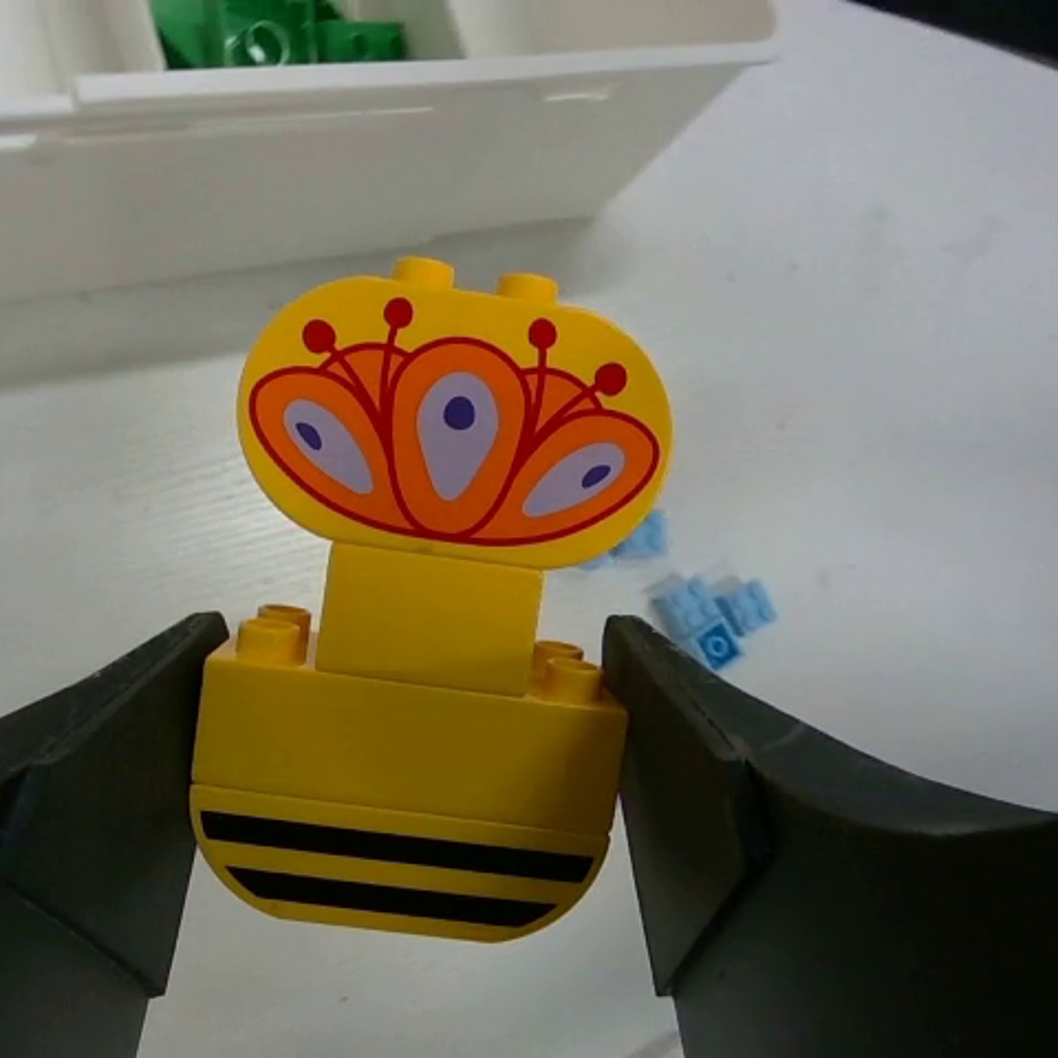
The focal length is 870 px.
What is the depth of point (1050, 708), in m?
0.34
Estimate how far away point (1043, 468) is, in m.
0.37
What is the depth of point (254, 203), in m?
0.24
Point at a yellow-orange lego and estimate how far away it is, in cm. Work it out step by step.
Pixel: (406, 761)
Endpoints: (382, 929), (473, 294)
Size in pixels = sqrt((473 - 382)^2 + (929 - 294)^2) = 641 px
Physical size ≈ 9.3 cm
Distance from the camera = focal length * physical size / size in pixels = 870 * 9.3 / 641 = 12.6 cm
